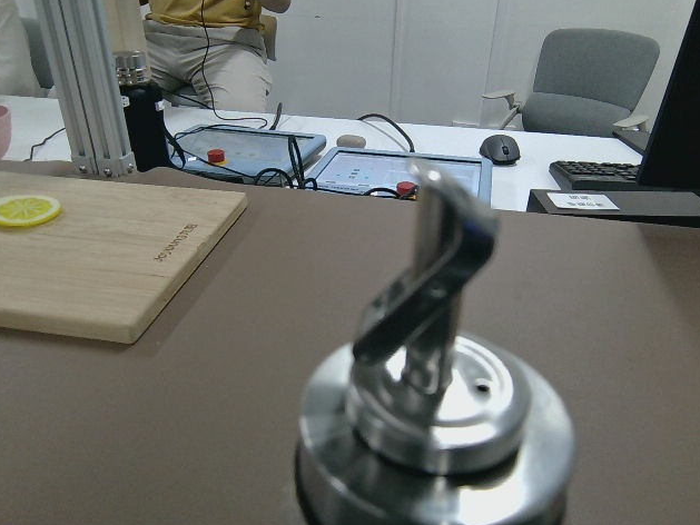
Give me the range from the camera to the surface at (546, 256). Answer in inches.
~18.8 inches
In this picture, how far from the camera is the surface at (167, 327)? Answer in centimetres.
~37.7 centimetres
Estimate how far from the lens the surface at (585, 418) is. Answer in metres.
~0.309 metres
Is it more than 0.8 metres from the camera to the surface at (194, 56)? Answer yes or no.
yes
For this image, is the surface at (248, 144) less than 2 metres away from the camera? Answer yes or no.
yes
